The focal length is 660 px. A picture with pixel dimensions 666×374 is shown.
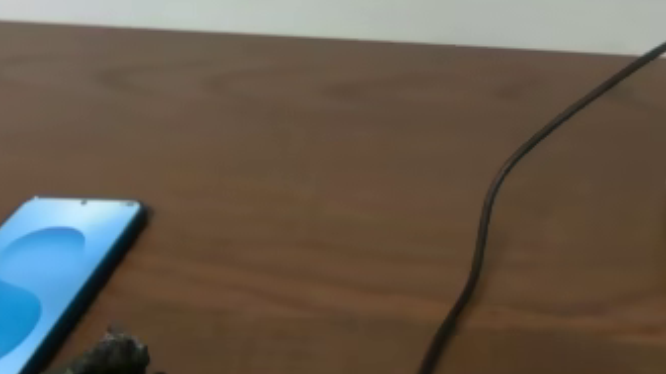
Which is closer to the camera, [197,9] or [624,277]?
[624,277]

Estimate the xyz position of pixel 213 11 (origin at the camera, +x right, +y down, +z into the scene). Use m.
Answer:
(-0.109, -0.167, 0.639)

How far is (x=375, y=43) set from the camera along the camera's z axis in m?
0.611

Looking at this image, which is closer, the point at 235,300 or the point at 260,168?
the point at 235,300

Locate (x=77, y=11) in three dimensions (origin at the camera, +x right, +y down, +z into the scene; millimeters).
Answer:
(-242, -172, 675)

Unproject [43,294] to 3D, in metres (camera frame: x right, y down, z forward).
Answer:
(-0.138, 0.051, 0.351)

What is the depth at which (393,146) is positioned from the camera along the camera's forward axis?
45.9 centimetres

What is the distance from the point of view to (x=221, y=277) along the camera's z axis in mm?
364

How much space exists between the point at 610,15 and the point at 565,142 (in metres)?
0.174

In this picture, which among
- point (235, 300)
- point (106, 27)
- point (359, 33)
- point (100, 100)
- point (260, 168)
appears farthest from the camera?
point (106, 27)

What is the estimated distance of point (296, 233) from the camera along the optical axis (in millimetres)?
389

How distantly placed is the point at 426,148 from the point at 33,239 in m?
0.240

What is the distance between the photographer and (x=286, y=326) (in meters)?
0.331

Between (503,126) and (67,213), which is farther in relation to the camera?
(503,126)

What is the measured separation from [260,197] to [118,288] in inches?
3.82

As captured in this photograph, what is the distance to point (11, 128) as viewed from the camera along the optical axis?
515 mm

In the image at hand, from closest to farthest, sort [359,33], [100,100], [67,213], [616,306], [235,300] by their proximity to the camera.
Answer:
1. [616,306]
2. [235,300]
3. [67,213]
4. [100,100]
5. [359,33]

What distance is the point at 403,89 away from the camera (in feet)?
1.737

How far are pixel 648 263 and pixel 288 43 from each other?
393 mm

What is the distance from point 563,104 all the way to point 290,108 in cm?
21.3

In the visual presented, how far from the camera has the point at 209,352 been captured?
1.059 feet

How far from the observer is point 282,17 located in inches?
24.60
